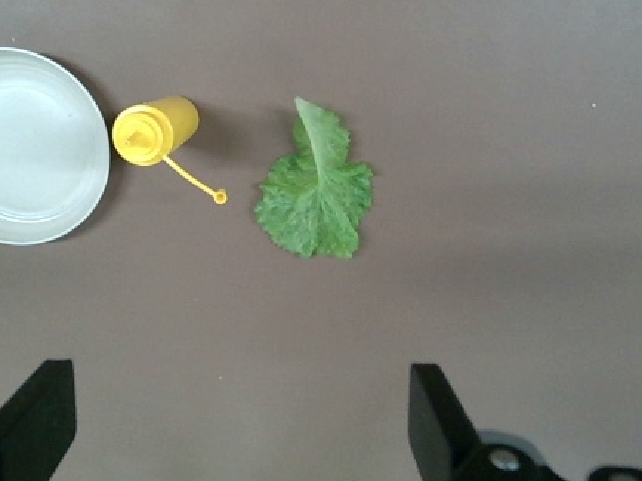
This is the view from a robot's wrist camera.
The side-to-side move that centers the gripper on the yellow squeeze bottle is 86 mm to the left.
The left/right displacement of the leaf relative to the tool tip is 46 mm to the right.
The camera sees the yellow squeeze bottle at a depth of 429 mm.
